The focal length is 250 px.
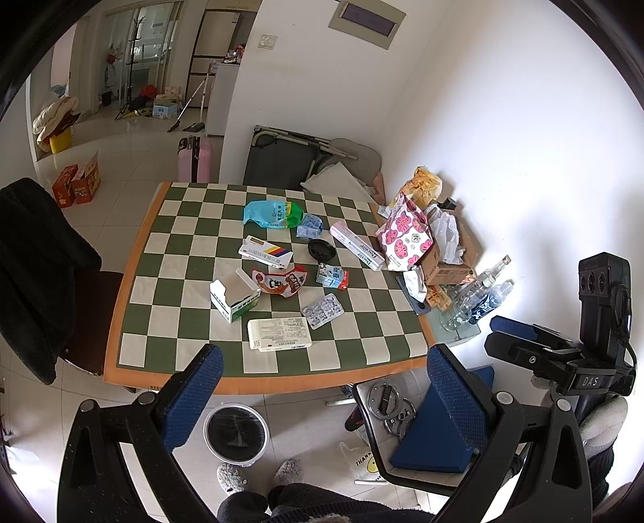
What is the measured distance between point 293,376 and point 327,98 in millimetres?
1472

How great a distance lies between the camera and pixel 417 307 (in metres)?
0.780

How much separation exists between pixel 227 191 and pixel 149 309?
0.520 m

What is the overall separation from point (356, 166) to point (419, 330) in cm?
117.0

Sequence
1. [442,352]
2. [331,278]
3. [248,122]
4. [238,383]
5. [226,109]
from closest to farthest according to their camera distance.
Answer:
1. [442,352]
2. [238,383]
3. [331,278]
4. [248,122]
5. [226,109]

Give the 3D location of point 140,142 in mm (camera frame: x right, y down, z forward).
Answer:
(-2154, -1546, 1983)

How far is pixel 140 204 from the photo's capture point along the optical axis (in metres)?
1.501

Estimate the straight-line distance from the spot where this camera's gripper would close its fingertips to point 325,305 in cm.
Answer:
53.9

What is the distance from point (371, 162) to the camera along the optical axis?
1482 millimetres

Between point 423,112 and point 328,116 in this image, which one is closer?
point 423,112

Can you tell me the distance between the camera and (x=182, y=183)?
76.8 cm

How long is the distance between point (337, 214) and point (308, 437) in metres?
1.072

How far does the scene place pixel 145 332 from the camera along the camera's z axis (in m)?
0.443

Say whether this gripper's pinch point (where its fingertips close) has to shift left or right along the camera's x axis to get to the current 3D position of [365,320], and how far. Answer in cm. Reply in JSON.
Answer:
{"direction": "right", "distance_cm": 11.7}

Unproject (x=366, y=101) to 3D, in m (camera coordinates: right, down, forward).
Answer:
(0.269, -1.080, 1.249)

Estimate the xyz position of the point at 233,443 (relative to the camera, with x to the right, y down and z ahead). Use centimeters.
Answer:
(-41.1, 76.7, 87.3)

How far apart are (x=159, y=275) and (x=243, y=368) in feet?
1.068

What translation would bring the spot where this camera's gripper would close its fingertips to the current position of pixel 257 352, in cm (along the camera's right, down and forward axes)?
(-14.9, 14.2, 39.4)

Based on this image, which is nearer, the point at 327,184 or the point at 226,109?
the point at 327,184

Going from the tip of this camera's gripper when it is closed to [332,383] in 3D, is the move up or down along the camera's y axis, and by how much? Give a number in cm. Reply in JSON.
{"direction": "down", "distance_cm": 22.6}

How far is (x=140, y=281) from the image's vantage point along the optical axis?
0.505 m

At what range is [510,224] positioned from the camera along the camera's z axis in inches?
28.02

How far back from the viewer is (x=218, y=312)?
21.52 inches

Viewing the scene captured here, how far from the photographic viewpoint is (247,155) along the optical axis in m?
1.452

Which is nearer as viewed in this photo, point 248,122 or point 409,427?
point 409,427

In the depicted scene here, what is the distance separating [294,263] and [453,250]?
1.700 ft

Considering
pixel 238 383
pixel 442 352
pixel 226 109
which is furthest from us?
pixel 226 109
